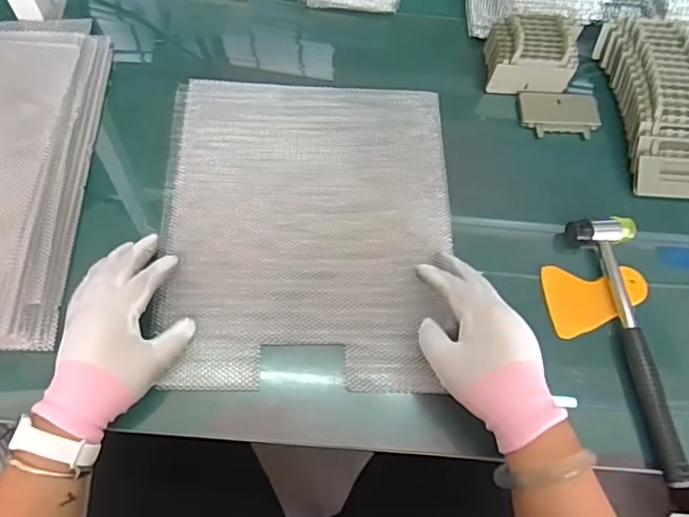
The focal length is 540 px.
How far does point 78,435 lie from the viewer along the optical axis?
1.268 feet

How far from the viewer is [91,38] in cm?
56.0

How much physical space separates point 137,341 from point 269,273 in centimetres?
13.7

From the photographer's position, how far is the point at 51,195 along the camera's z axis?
48.8 cm

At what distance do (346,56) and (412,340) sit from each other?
3.032 ft

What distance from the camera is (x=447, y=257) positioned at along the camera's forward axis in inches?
20.36

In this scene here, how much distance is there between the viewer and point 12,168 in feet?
1.613

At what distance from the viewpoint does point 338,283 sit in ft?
1.670

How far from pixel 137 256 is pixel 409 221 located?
256 mm

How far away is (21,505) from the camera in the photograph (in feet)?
1.201

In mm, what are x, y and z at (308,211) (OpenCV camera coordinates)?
(-36, -47, 540)

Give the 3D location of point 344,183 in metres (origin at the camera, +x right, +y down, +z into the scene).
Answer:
(0.000, -0.077, 0.551)

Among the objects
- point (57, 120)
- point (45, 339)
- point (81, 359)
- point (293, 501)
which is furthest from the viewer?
point (293, 501)

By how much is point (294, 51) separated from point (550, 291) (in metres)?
0.920

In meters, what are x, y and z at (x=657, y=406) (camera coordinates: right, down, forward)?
(0.267, 0.127, 0.484)

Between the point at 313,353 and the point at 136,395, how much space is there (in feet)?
0.504

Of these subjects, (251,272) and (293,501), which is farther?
(293,501)

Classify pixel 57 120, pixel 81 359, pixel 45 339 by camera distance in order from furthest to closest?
pixel 57 120 > pixel 45 339 > pixel 81 359

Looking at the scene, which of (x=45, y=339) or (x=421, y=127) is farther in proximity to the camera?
(x=421, y=127)

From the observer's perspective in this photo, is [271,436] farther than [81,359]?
Yes

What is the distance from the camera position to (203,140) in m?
0.549

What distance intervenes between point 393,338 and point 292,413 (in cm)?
11.1

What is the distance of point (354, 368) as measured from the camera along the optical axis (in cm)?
48.3
